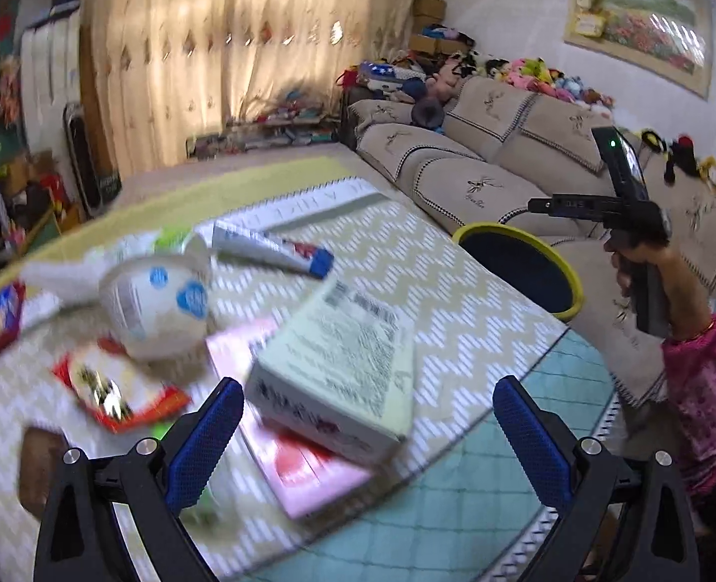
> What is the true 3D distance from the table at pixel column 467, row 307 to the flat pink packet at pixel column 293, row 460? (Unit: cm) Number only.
21.6
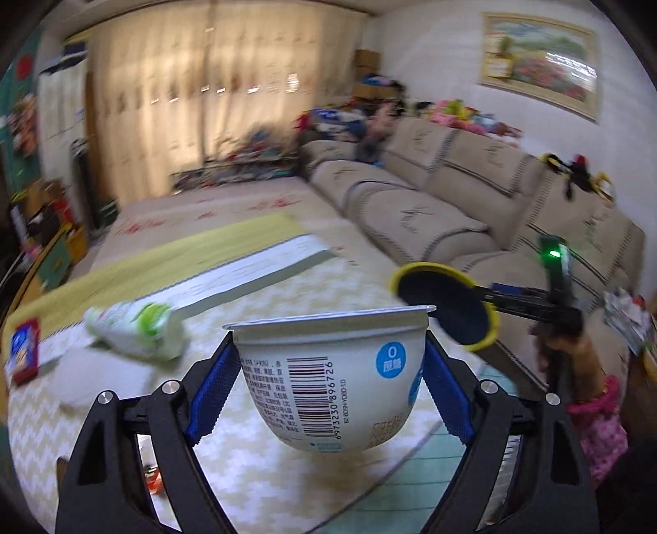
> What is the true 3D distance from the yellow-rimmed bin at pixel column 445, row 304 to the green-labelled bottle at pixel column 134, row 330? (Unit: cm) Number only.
59.6
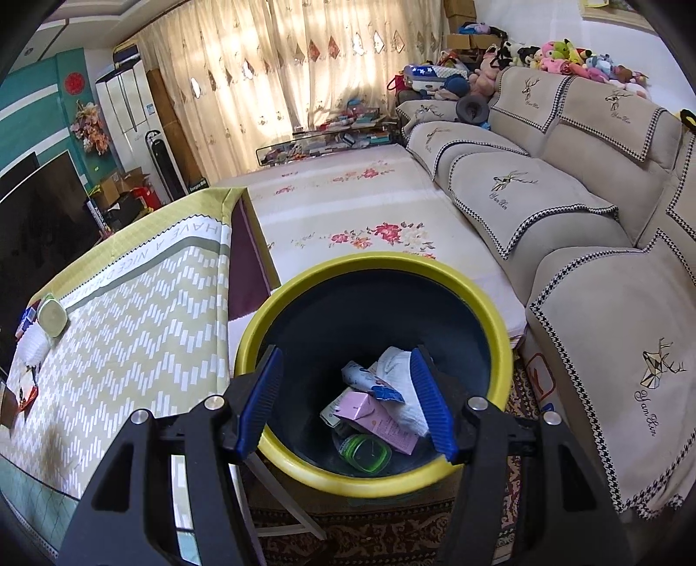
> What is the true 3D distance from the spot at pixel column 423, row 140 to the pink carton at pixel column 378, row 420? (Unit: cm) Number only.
161.0
